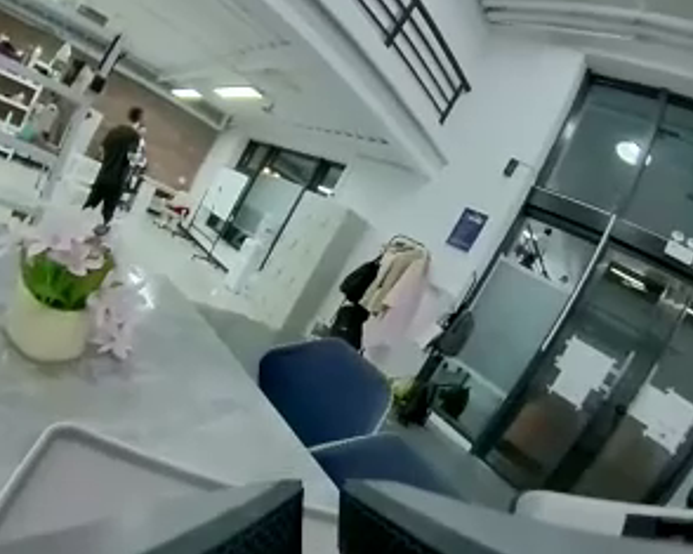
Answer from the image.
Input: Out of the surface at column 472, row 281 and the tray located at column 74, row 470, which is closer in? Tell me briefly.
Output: The tray located at column 74, row 470, by the look of it.
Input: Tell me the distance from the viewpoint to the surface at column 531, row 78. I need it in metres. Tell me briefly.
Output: I'd estimate 3.86 m.
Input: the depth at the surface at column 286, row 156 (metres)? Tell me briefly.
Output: It's about 5.93 m away.
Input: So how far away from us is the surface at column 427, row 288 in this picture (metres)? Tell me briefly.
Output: Roughly 3.68 m.
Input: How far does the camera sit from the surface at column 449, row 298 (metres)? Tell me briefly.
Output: Somewhere near 3.53 m.
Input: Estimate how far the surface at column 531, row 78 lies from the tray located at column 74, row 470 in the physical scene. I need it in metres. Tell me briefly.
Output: Roughly 5.08 m in a straight line.
